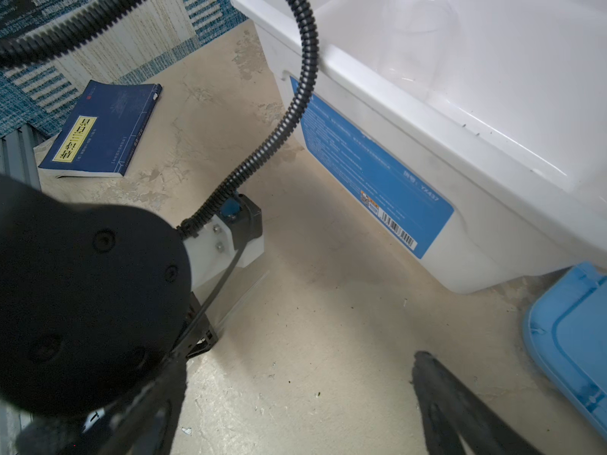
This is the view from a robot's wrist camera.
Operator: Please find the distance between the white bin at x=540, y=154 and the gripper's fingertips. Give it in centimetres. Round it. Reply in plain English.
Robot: I estimate 35cm.
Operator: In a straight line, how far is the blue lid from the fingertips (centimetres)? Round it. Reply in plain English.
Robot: Something like 28cm.
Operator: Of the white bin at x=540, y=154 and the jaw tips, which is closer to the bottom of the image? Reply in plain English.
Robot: The jaw tips are nearer the bottom of the image than the white bin at x=540, y=154.
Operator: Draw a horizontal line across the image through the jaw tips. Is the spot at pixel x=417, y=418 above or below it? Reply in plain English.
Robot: In the image, the spot at pixel x=417, y=418 is below the jaw tips.
